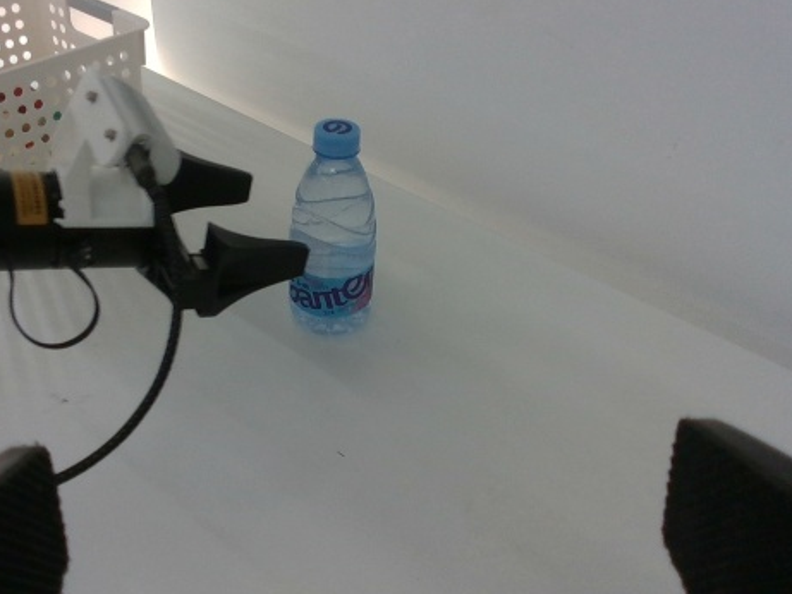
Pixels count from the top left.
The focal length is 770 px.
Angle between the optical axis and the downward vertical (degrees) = 52°
